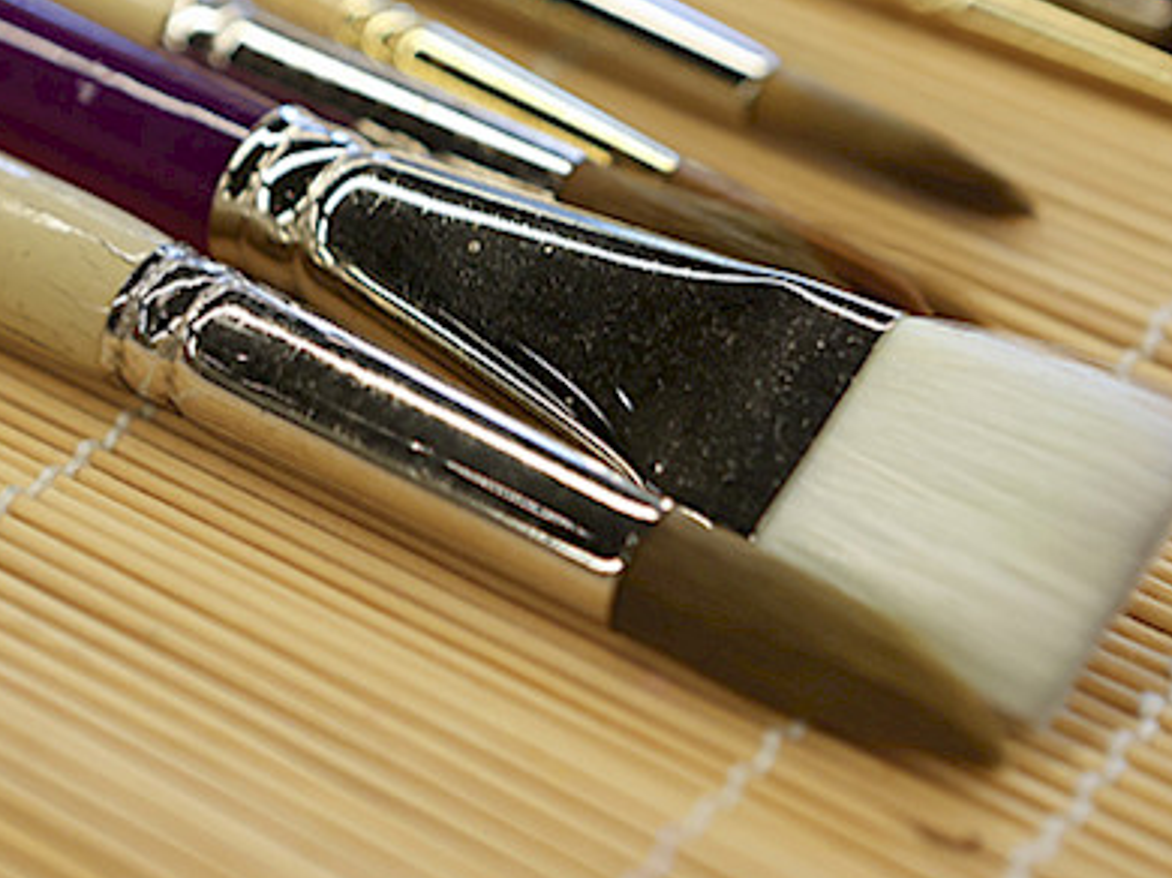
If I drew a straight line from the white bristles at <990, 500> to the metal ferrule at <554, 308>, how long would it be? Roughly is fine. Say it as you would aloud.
Four centimetres.
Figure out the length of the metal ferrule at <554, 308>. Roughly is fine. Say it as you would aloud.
Five centimetres.
